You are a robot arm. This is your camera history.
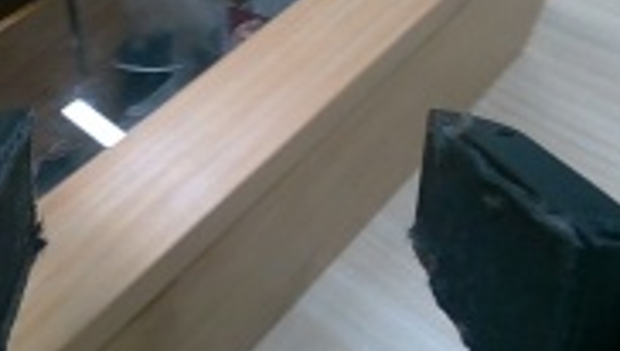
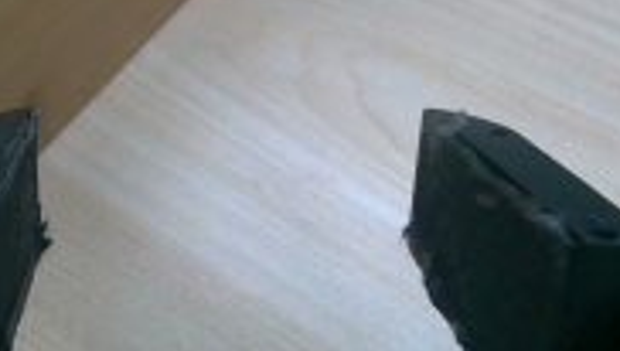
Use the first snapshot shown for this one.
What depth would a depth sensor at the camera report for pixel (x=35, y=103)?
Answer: 0.193 m
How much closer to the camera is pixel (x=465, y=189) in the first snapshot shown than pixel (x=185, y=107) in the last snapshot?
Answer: 0.091 m
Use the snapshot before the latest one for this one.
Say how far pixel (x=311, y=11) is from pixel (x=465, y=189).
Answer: 0.086 m
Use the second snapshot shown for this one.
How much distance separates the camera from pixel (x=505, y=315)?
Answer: 0.085 m
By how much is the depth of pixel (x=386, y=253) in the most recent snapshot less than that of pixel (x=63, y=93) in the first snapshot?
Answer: 0.029 m
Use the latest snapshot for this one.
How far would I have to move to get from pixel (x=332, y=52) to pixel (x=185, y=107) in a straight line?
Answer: 0.043 m
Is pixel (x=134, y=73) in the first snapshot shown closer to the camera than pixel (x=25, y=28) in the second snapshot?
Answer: no
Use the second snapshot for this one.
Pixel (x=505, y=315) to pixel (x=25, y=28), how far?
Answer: 0.100 m
